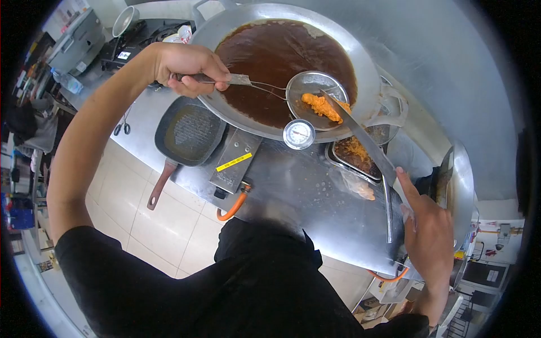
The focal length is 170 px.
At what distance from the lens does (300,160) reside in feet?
1.956

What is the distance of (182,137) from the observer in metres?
0.566

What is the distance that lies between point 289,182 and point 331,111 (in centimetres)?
31.0

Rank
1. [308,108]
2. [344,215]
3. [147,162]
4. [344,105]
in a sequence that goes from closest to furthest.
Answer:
1. [344,105]
2. [308,108]
3. [147,162]
4. [344,215]

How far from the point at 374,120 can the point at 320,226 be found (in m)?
0.418

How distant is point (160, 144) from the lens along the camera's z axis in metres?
0.539

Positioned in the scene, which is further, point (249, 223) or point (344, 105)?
point (249, 223)

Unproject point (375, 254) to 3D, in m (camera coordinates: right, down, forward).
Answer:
(0.505, 0.380, 0.610)

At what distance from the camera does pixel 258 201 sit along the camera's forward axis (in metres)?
0.591

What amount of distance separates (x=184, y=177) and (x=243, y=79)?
1.410 feet

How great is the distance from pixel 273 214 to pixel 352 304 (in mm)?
1886

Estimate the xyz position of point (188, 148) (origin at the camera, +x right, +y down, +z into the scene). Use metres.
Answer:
(-0.269, -0.082, 0.564)

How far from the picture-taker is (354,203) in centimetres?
61.5

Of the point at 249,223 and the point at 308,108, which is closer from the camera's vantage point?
the point at 308,108

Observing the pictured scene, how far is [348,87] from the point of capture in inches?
15.53

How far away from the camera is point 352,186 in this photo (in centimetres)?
57.3

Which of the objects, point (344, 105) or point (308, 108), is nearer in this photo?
point (344, 105)

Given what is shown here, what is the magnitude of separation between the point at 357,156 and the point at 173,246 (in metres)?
1.604

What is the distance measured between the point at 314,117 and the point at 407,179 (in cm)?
24.7

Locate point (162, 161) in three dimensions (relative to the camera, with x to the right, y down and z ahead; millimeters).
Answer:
(-357, -38, 529)

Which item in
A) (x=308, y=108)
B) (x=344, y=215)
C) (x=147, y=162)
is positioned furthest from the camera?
(x=344, y=215)

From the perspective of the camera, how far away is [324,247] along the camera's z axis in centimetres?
58.0

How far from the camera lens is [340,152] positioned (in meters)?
0.577
